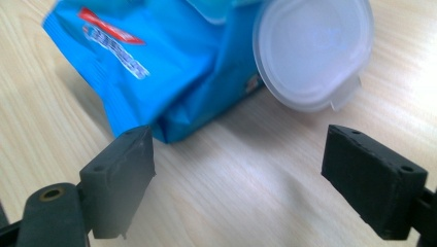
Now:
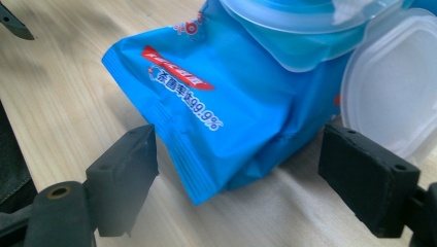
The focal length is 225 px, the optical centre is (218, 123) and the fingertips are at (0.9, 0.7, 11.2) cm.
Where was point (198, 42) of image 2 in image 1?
[134, 4]
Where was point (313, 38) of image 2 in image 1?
out of view
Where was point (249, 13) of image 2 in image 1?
out of view
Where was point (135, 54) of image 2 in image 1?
[71, 14]
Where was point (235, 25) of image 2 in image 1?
out of view
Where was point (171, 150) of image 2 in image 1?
[105, 102]
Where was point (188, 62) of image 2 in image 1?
[124, 22]
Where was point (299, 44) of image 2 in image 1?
out of view
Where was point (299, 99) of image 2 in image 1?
[218, 48]
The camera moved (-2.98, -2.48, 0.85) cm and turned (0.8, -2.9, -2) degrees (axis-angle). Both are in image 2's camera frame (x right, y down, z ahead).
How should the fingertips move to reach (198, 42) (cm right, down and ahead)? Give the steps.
Match in image 1: (134, 4)
Lens distortion: small
Without the rotation = (134, 4) rotated by (-0.8, 2.9, 2) degrees = (151, 7)
Disparity in x = 151 - 198 = -47 px
Pixels from centre = 151 - 218 = -67 px
Depth = (focal length * move right - pixels from centre * move ahead) / disparity = (225 * (-2.98) - (-67) * 0.85) / (-47) = (-670.5 - (-56.95)) / (-47) = -613.55 / (-47) = 13.1 cm
Right of the camera = (x - centre x) * depth / focal length = (198 - 218) * 13.1 / 225 = -1.2 cm
Down from the camera = (y - centre y) * depth / focal length = (42 - 123) * 13.1 / 225 = -4.7 cm
From the fingertips = (right, down, depth) - fingertips = (-1.2, -4.7, 13.1) - (0.9, 0.7, 11.2) = (-2.1, -5.4, 1.9) cm
Would the fingertips close on that exact spot? no
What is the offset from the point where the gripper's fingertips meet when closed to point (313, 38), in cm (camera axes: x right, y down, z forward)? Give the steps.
Match in image 1: out of view, so can't triangulate
Depth by eye ≈ 9.5 cm
Right of the camera = (x - centre x) * depth / focal length = (313 - 218) * 9.5 / 225 = 4.0 cm
Down from the camera = (y - centre y) * depth / focal length = (38 - 123) * 9.5 / 225 = -3.6 cm
From the fingertips = (right, down, depth) - fingertips = (4.0, -3.6, 9.5) - (0.9, 0.7, 11.2) = (3.1, -4.3, -1.7) cm
Would the fingertips close on that exact spot? no
